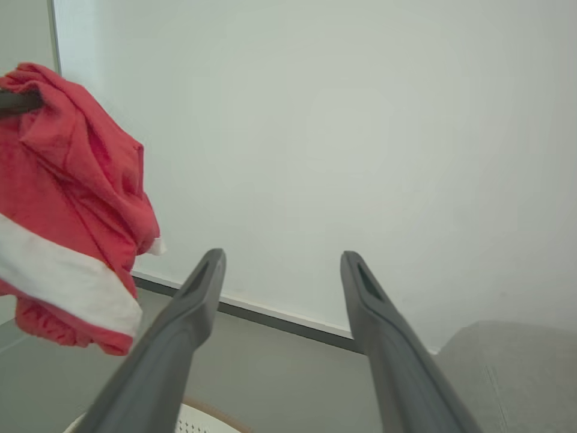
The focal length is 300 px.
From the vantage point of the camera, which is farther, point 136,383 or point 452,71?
point 452,71

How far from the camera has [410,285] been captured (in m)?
0.724

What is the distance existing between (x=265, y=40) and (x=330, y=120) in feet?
0.770

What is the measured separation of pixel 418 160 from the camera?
2.140 ft

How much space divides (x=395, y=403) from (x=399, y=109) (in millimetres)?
675

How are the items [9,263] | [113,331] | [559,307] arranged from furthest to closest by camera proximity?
1. [559,307]
2. [113,331]
3. [9,263]

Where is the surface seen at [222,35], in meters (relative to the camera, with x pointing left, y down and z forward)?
(0.161, -0.435, 0.732)

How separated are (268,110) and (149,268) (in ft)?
2.190

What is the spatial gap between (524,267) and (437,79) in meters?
0.441

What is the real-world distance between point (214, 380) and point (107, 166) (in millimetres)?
679

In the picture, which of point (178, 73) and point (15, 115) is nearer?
point (15, 115)

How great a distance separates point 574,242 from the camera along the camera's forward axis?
583mm

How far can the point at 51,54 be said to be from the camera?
2.070 ft

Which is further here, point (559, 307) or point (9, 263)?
point (559, 307)

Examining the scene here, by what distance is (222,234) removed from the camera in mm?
880

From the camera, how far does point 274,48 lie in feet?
2.294

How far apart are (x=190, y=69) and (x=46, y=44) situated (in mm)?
305

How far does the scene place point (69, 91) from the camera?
0.629 ft

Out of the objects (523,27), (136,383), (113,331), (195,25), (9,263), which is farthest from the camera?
(195,25)

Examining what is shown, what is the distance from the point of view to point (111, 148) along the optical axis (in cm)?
19.6

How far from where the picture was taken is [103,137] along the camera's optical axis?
7.66 inches

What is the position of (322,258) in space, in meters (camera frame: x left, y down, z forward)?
(-0.090, 0.114, 0.789)

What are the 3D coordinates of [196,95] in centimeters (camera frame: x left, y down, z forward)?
(24.2, -31.6, 79.5)
